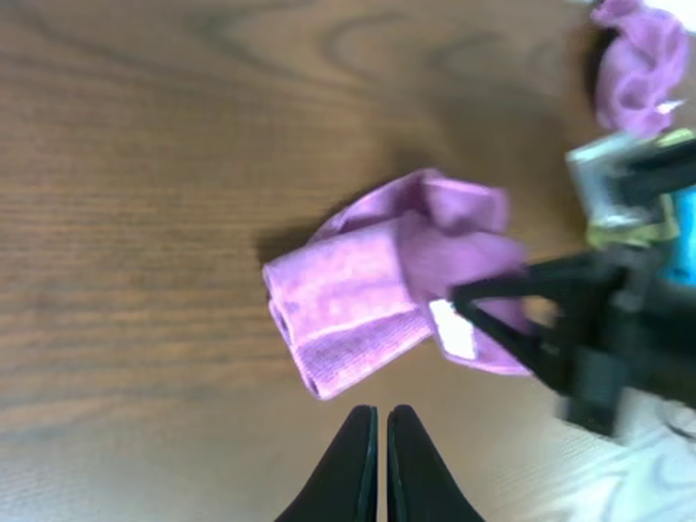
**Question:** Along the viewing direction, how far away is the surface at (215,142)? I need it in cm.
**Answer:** 31.6 centimetres

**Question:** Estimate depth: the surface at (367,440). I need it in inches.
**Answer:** 3.0 inches

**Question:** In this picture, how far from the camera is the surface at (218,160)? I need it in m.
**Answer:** 0.314 metres

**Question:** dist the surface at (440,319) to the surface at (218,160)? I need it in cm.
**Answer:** 17.6 centimetres

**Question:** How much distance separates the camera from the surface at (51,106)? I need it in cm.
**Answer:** 27.6 centimetres

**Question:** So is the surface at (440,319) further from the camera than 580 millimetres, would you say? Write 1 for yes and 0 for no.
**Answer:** 0

